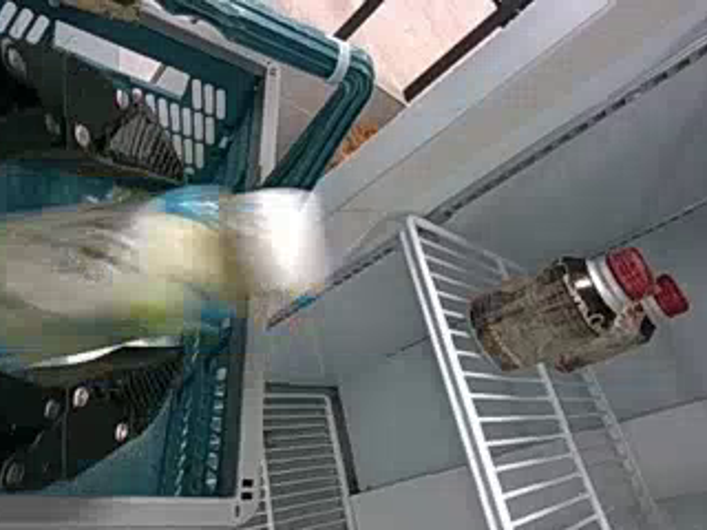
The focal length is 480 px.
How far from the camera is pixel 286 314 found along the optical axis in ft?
1.813

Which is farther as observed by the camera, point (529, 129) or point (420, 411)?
point (420, 411)

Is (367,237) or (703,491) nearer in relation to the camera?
(367,237)

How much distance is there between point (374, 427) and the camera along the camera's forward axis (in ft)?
2.672

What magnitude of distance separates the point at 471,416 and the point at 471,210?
0.632ft

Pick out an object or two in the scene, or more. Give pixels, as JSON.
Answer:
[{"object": "blurred green white-capped bottle", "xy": [85, 270]}]

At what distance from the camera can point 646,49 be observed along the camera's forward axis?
1.025 feet

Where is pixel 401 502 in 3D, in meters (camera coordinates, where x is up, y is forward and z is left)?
(-0.363, 0.734, -0.072)

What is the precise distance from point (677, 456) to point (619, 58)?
442 millimetres

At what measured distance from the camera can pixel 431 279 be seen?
0.408 m

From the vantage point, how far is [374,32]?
4.850 feet

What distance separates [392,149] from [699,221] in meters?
0.420

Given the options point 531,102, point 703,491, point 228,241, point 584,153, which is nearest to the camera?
point 228,241

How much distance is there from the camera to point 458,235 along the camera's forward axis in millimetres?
472

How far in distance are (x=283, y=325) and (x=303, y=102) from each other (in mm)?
832

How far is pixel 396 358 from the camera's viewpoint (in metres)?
0.800

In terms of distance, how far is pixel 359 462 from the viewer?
82.6 centimetres

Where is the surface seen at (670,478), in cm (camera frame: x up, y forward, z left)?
(-23.2, 52.8, -34.5)
